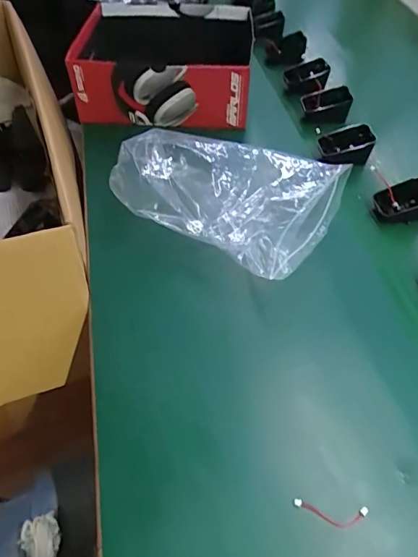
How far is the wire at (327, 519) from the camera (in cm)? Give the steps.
Endpoints: (293, 504), (368, 514)
Actual span ≈ 5.4 cm
Apparent span = √((368 − 293)² + (514 − 504)²) = 76 px
Focal length ≈ 440 px
Distance from the camera = focal length × actual span ÷ apparent span = 440 × 5.4 ÷ 76 = 31.3 cm
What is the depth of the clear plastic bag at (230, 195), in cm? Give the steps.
Endpoints: (109, 179), (331, 223)
Actual span ≈ 25.5 cm
Apparent span = √((331 − 109)² + (223 − 179)²) = 226 px
Distance from the camera = focal length × actual span ÷ apparent span = 440 × 25.5 ÷ 226 = 49.6 cm
